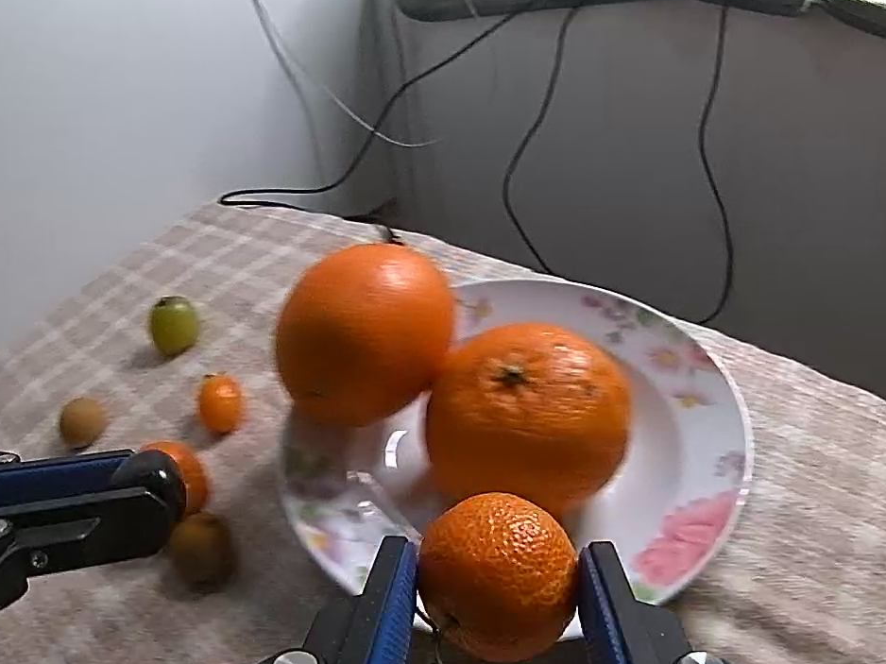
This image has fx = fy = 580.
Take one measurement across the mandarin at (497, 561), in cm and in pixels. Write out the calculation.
Physical size ≈ 3.8 cm
Endpoints: (495, 662), (500, 492)
Apparent size = sqrt((500 - 495)^2 + (662 - 492)^2) = 170 px
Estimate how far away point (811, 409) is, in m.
0.259
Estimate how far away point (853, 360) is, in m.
0.523
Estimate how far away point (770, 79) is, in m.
0.402
